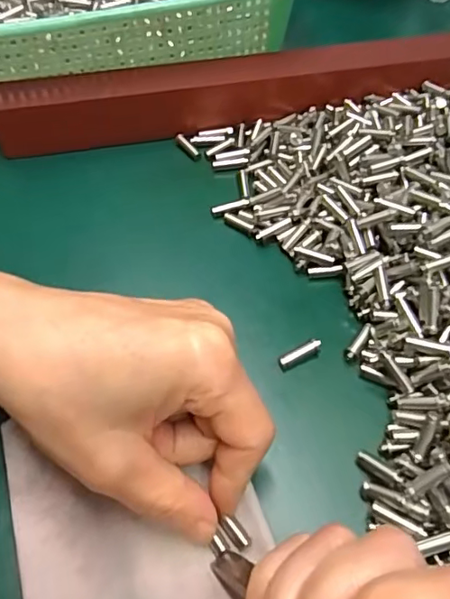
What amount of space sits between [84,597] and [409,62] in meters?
0.319

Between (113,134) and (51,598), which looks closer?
(51,598)

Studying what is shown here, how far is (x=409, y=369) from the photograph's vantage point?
24.1 centimetres

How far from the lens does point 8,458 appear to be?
0.234m

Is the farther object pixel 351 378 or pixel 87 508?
pixel 351 378

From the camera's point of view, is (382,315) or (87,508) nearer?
(87,508)

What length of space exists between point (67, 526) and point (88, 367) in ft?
0.255

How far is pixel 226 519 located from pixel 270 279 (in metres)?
0.115

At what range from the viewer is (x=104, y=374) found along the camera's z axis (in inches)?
7.10

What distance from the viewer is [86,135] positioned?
323 millimetres

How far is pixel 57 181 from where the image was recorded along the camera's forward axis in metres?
0.329

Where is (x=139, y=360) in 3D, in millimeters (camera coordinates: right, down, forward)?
(-27, 17, 180)

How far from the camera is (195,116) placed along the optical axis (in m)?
0.329

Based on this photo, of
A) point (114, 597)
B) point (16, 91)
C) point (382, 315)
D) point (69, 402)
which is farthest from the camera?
point (16, 91)

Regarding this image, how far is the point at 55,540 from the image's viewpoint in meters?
0.221

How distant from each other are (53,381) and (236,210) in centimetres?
15.3

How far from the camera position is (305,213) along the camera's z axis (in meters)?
0.286

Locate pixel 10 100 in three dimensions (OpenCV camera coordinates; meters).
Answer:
(-0.122, -0.116, 0.301)

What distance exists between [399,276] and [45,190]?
214 mm

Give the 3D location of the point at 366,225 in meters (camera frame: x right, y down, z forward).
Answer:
(0.073, -0.040, 0.269)

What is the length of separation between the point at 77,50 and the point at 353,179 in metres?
0.176

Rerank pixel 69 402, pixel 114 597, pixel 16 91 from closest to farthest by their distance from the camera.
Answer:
pixel 69 402, pixel 114 597, pixel 16 91

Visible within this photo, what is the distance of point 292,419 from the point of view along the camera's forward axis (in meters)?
0.249
